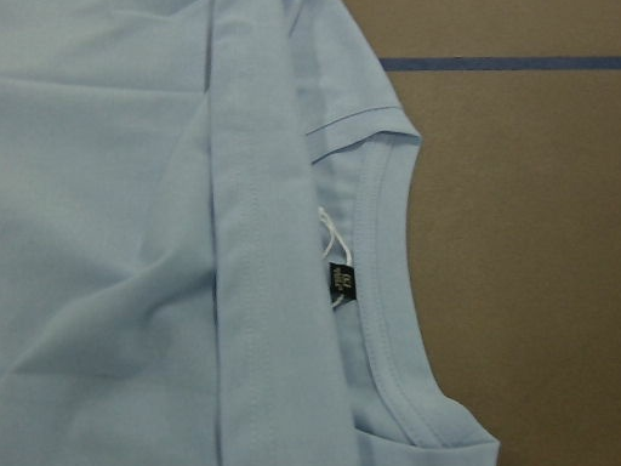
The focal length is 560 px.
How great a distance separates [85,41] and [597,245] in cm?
29.2

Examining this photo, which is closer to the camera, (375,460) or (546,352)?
(375,460)

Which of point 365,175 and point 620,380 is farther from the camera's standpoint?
point 365,175

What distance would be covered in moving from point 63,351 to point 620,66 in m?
0.33

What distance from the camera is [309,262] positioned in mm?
252

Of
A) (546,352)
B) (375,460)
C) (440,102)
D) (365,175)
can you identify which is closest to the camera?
(375,460)

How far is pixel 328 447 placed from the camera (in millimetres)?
210

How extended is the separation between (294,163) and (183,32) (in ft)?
0.37

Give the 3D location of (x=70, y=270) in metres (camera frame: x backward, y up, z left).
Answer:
(-0.251, -0.016, 0.106)

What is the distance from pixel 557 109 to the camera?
30.2 centimetres

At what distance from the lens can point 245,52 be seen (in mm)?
319

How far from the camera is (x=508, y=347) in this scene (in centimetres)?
23.5

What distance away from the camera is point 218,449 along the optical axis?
0.707ft

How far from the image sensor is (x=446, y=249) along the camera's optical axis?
25.9cm

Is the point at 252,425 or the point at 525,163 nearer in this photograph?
the point at 252,425

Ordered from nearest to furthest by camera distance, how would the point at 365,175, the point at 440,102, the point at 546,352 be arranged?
the point at 546,352 → the point at 365,175 → the point at 440,102

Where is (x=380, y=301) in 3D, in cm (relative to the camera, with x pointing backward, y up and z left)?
(-24.5, -3.0, -3.1)

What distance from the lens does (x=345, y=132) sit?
29.1 cm

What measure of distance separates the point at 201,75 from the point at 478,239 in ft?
0.56

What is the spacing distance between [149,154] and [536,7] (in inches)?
9.73

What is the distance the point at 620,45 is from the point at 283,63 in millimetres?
199

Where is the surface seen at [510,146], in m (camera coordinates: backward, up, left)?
(-0.289, 0.045, -0.104)

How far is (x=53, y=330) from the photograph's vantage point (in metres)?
0.23
